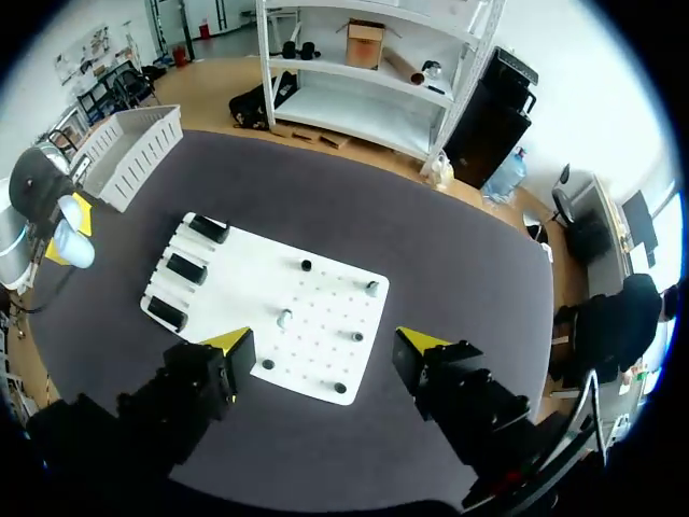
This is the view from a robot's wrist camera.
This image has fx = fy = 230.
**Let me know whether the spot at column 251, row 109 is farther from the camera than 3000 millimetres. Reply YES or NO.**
NO

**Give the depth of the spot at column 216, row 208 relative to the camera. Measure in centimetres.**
30.2 centimetres

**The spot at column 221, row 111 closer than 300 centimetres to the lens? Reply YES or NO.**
YES

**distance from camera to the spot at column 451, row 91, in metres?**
0.942 metres

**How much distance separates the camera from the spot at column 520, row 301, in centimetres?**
27.6 centimetres

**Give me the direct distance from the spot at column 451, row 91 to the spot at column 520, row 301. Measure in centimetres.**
127.6 centimetres

